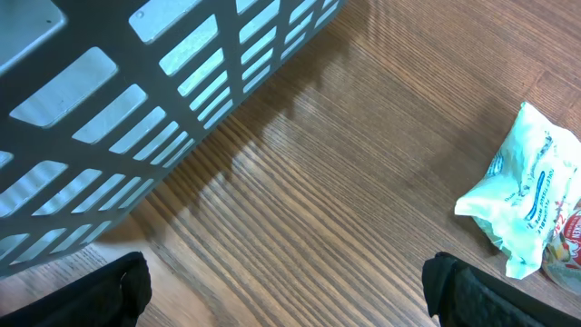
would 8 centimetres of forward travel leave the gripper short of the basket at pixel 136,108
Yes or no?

no

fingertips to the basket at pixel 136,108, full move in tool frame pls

left: 2.3 inches / up: 1.6 inches / forward: 1.6 inches

